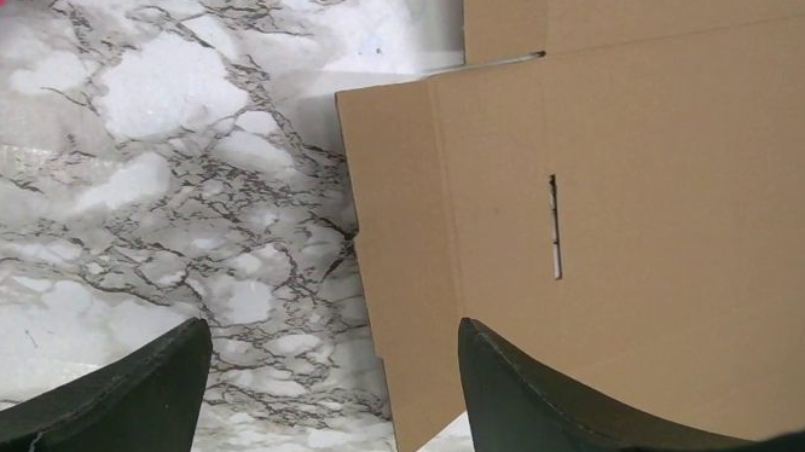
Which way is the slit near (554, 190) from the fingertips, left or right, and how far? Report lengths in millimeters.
Close to 117 mm to the right.
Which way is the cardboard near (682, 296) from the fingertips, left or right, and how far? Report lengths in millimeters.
Close to 216 mm to the right.
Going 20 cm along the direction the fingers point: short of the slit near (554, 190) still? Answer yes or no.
no
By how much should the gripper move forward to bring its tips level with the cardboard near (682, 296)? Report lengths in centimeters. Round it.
Around 11 cm to go.
